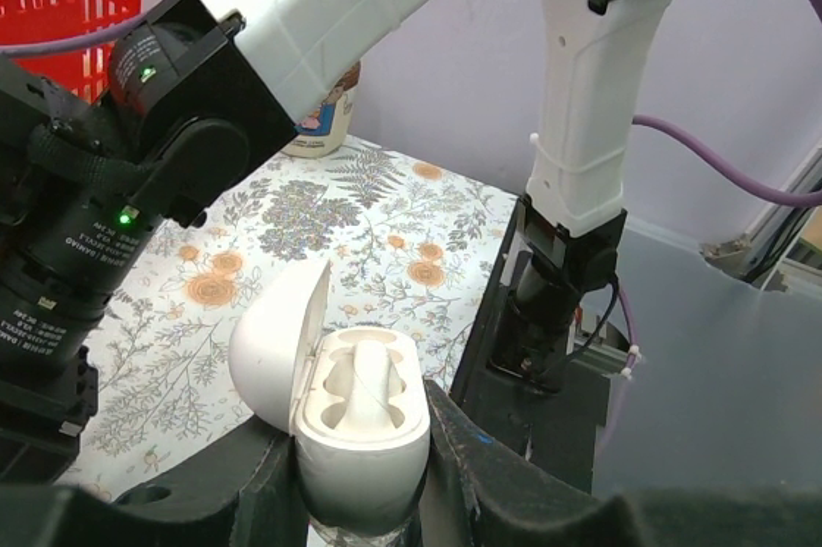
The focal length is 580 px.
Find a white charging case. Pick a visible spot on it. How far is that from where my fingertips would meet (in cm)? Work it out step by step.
Where the fingertips would meet: pixel (364, 388), depth ≈ 14.9 cm
White charging case: pixel (317, 386), depth ≈ 10.8 cm
Ahead = object depth - fingertip depth = 10.8 - 14.9 = -4.1 cm
Right of the fingertips ≈ -0.8 cm
Down from the fingertips ≈ -0.5 cm
Straight-line distance = sqrt(ahead^2 + right^2 + down^2) = sqrt((-4.1)^2 + (-0.8)^2 + (-0.5)^2) = 4.2 cm
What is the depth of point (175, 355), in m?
0.468
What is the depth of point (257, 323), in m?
0.097
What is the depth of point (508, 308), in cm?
57.4
